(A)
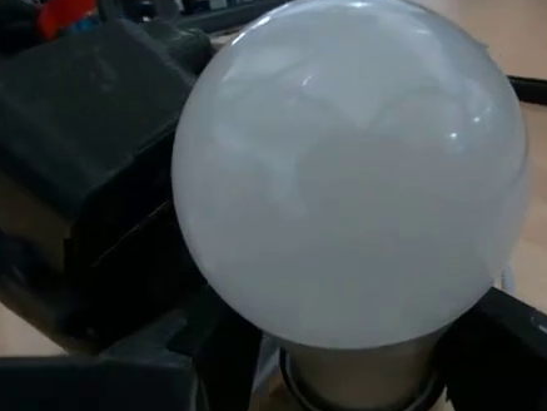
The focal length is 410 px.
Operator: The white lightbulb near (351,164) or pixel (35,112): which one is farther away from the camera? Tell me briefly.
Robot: Pixel (35,112), it's more distant.
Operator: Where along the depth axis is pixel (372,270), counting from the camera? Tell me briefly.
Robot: Around 0.059 metres.
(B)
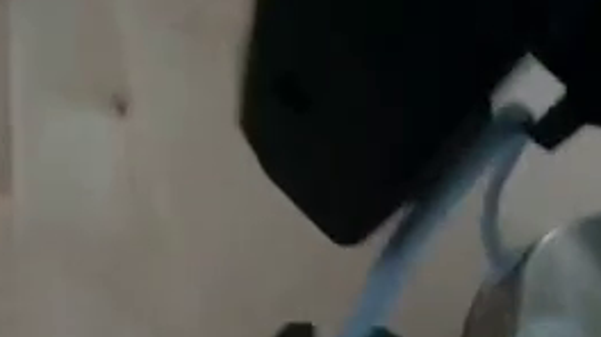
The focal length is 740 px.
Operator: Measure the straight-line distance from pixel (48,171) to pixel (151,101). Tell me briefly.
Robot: ~0.050 metres
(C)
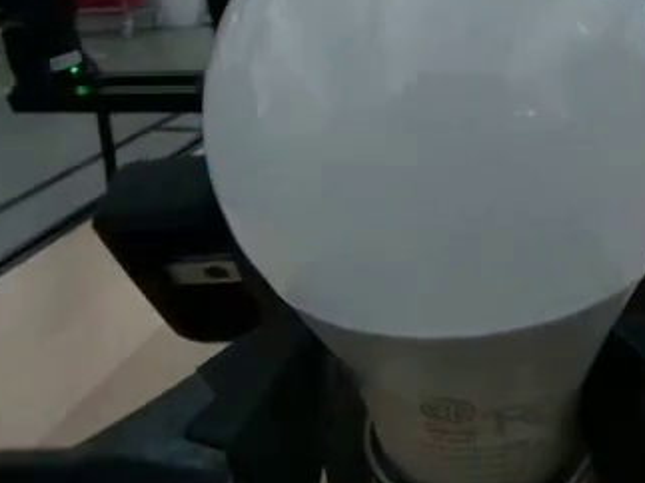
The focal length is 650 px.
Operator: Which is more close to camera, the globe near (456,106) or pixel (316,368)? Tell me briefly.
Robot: The globe near (456,106) is closer to the camera.
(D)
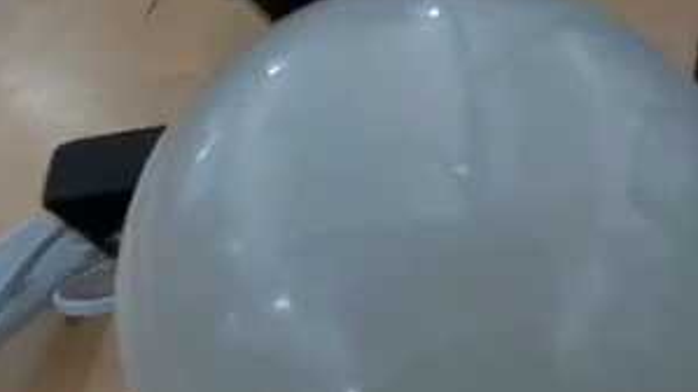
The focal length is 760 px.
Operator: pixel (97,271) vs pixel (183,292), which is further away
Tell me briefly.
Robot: Looks like pixel (97,271).
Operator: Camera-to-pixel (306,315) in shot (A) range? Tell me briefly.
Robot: Around 0.063 metres.
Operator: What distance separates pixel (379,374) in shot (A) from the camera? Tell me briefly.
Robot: That's 0.074 metres.
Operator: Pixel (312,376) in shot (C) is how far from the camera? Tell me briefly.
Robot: Around 0.089 metres.
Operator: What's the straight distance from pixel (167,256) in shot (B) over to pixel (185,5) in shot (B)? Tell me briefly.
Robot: I get 0.146 metres.
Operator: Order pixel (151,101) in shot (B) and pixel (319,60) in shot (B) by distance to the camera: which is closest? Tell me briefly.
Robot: Pixel (319,60) in shot (B) is closest.
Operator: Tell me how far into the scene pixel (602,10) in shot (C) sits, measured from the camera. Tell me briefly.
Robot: 0.058 metres, roughly.
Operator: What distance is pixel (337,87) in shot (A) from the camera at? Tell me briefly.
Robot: 0.058 metres, roughly.
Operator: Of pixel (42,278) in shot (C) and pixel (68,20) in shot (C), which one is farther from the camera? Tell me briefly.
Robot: That's pixel (68,20) in shot (C).
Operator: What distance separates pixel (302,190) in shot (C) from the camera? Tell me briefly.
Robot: About 0.063 metres.
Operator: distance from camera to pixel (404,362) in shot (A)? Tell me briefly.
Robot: Pixel (404,362) in shot (A) sits about 0.073 metres away.
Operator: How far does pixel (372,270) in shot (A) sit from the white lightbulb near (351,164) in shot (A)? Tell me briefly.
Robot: That's roughly 0.016 metres.
